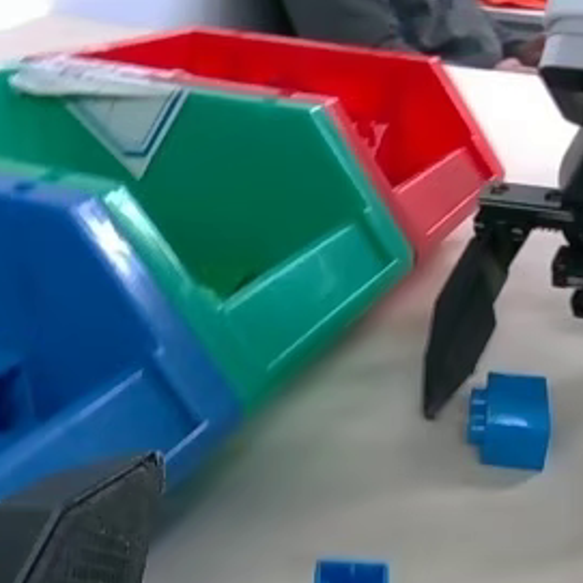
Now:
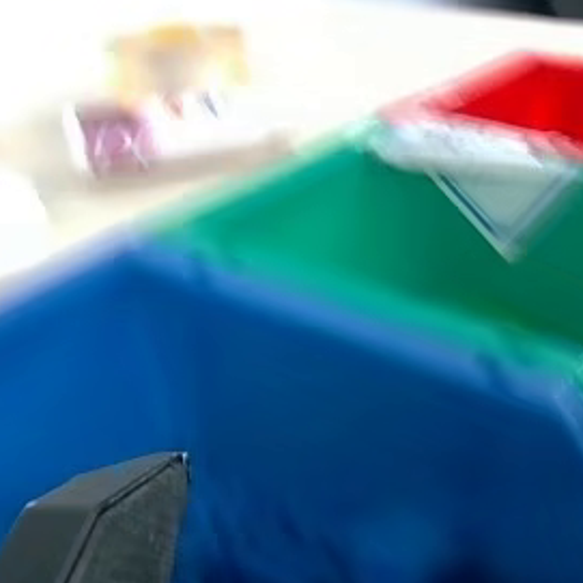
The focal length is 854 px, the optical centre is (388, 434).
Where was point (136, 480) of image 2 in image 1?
on the gripper
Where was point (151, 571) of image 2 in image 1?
on the gripper
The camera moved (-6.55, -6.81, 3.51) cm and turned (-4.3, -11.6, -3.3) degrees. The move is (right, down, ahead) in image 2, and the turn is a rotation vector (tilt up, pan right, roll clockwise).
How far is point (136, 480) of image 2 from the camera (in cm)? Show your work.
Match in image 1: it moves with the camera, so can't triangulate
Depth by eye ≈ 8.8 cm
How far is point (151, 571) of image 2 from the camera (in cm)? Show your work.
Match in image 1: it moves with the camera, so can't triangulate
Depth by eye ≈ 8.8 cm
